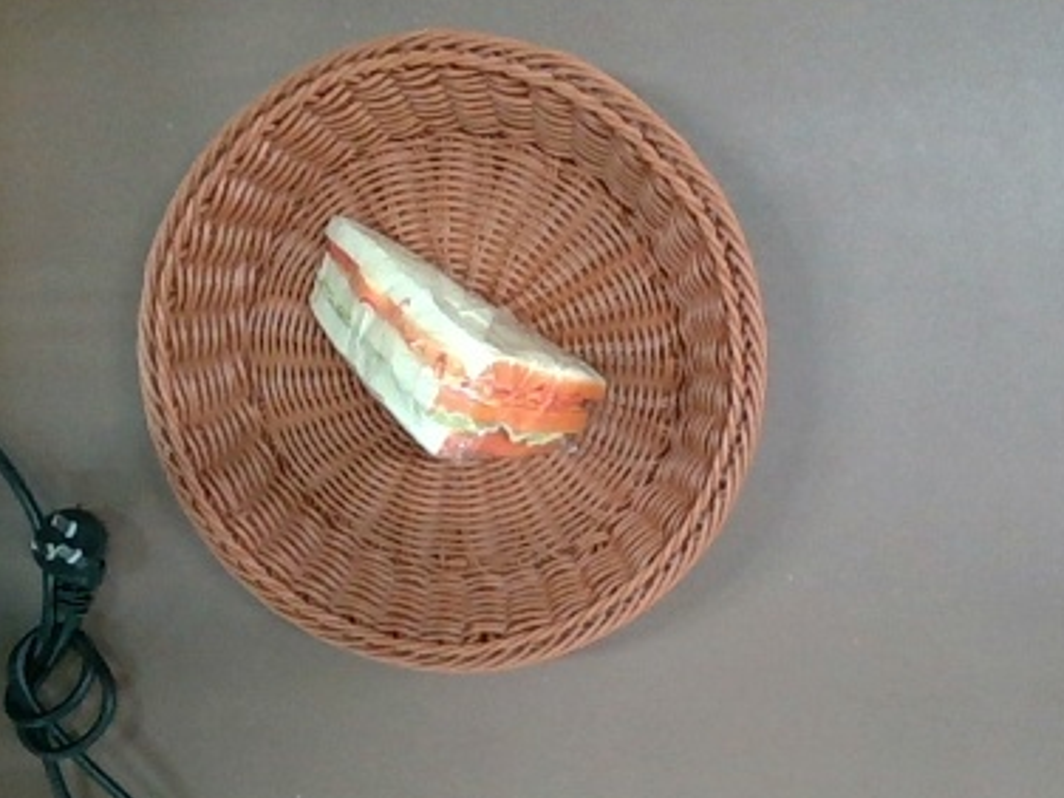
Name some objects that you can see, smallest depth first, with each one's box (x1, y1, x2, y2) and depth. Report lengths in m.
- wrapped bread: [311, 218, 606, 458]; 0.433 m
- brown wicker basket: [139, 31, 764, 671]; 0.521 m

